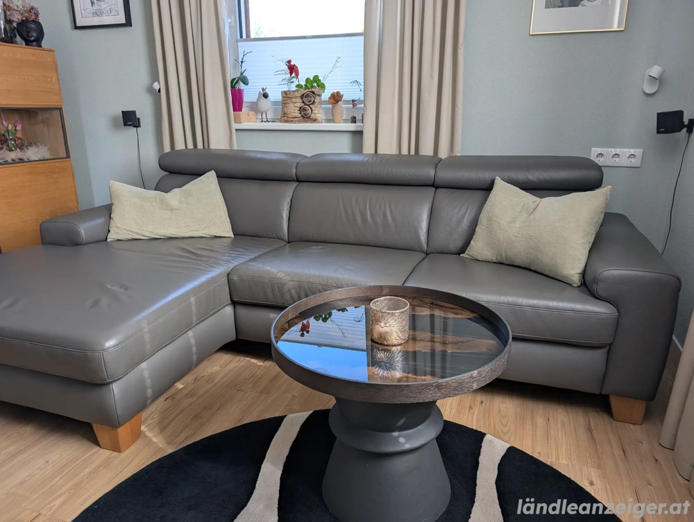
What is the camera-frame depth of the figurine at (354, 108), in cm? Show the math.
Edge pixels: (354, 99), (353, 123)
True size across the line of sight: about 13.7 cm
Size in the image = sqrt((354 - 353)^2 + (123 - 99)^2) = 24 px
Focal length: about 480 px
Distance = focal length * true size / size in the image = 480 * 13.7 / 24 = 274.0 cm
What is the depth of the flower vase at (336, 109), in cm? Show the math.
Edge pixels: (335, 91), (336, 123)
True size across the line of sight: about 18.4 cm
Size in the image = sqrt((336 - 335)^2 + (123 - 91)^2) = 32 px
Distance = focal length * true size / size in the image = 480 * 18.4 / 32 = 276.0 cm
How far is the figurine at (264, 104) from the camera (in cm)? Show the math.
Edge pixels: (261, 87), (266, 122)
True size across the line of sight: about 21.1 cm
Size in the image = sqrt((266 - 261)^2 + (122 - 87)^2) = 35 px
Distance = focal length * true size / size in the image = 480 * 21.1 / 35 = 289.4 cm
